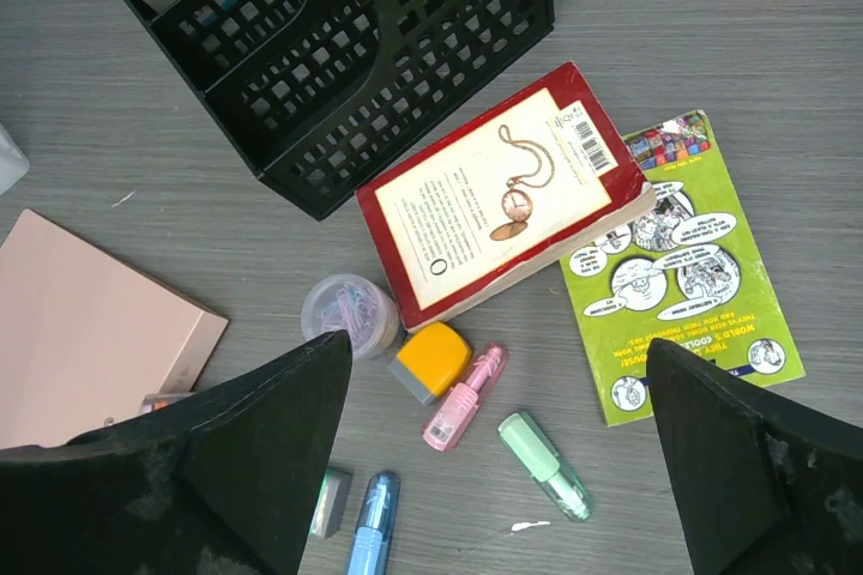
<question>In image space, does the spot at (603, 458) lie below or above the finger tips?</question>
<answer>The spot at (603, 458) appears below the finger tips in the 2D image.</answer>
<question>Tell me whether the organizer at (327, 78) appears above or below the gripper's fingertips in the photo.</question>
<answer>The organizer at (327, 78) appears above the gripper's fingertips in the photo.</answer>
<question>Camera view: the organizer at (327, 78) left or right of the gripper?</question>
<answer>Left for the organizer at (327, 78).</answer>
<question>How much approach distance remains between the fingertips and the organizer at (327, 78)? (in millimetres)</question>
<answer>334 mm from the fingertips.</answer>
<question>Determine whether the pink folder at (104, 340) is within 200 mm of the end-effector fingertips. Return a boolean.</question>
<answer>false</answer>
